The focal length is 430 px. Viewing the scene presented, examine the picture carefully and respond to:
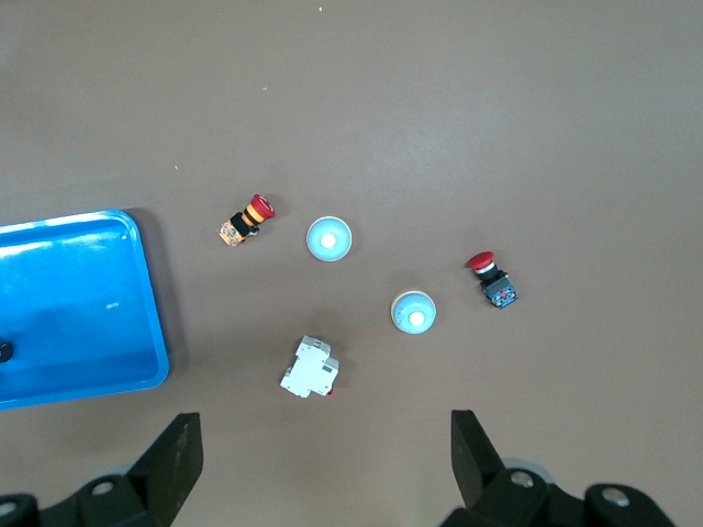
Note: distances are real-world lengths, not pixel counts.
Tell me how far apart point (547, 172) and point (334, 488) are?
0.57 m

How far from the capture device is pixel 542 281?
0.62 metres

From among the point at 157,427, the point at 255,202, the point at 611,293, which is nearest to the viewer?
the point at 255,202

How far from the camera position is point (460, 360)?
636 millimetres

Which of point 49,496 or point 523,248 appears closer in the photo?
point 523,248

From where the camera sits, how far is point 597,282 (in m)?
0.61

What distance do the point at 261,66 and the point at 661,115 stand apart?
55.2 cm

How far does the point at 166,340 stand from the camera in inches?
25.07

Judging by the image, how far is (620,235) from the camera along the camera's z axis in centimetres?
60.4

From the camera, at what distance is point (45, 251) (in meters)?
0.62

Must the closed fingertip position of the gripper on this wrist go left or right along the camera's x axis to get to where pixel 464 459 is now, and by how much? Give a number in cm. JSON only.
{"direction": "right", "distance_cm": 4.5}

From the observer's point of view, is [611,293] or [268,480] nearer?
[611,293]

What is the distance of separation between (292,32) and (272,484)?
2.204ft

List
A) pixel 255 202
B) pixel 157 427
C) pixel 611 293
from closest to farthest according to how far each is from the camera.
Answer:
pixel 255 202
pixel 611 293
pixel 157 427

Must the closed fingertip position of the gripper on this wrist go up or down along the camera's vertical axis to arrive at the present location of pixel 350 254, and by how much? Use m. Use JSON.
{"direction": "up", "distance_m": 0.076}

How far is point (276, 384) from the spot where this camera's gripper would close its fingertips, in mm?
508

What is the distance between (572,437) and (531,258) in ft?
0.95

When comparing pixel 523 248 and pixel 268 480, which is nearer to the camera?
pixel 523 248

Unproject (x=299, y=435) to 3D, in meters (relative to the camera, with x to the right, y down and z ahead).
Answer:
(-0.085, 0.264, 0.657)

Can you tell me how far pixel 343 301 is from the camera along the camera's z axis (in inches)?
24.61

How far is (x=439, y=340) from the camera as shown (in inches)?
24.87

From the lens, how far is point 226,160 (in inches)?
23.48

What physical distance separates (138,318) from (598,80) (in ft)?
2.41

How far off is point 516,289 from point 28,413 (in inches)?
30.38

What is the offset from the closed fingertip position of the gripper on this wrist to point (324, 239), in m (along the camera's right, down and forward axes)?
(-0.029, -0.094, 0.407)

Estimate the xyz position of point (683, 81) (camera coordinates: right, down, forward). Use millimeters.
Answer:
(447, -249, 571)

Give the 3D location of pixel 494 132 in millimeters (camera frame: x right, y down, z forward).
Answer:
(195, -184, 585)
